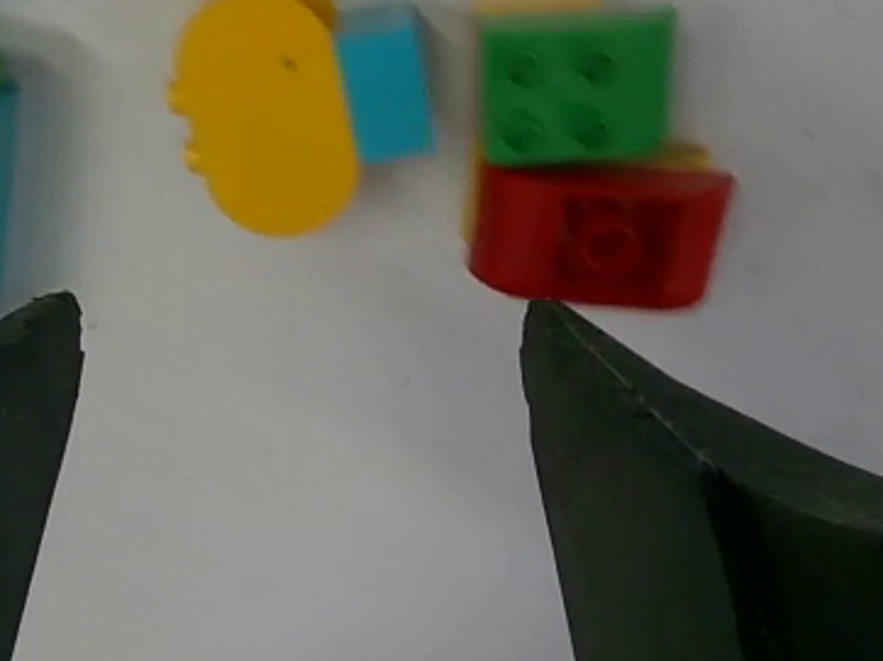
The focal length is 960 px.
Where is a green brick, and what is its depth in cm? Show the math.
Pixel: (574, 86)
Endpoints: (480, 94), (670, 81)
Size in pixels = √((670 - 480)² + (94 - 81)²) = 190 px
True size ≈ 4.4 cm
Distance = focal length · true size / size in pixels = 960 · 4.4 / 190 = 22.2 cm
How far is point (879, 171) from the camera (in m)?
0.26
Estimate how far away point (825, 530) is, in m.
0.06
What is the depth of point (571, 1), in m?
0.24
